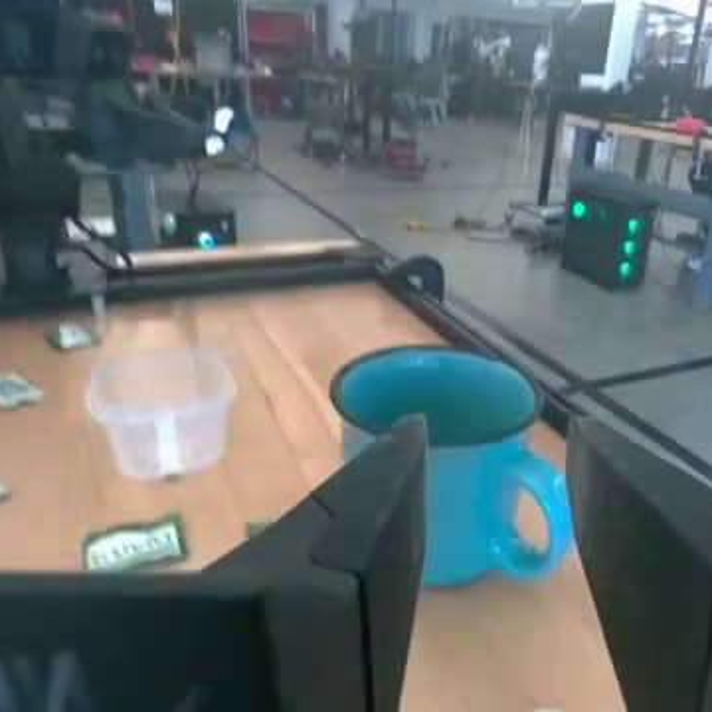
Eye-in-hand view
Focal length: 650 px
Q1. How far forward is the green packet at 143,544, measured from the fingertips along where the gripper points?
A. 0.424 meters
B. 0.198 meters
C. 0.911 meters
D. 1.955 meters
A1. B.

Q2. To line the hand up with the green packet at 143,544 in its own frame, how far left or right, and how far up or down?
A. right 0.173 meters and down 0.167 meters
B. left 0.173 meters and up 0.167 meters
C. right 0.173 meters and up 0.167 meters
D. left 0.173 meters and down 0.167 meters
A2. D.

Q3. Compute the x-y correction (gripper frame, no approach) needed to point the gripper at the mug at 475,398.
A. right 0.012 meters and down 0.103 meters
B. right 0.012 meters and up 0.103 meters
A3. A.

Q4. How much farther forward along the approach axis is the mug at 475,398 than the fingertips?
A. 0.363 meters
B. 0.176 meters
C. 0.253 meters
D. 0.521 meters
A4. C.

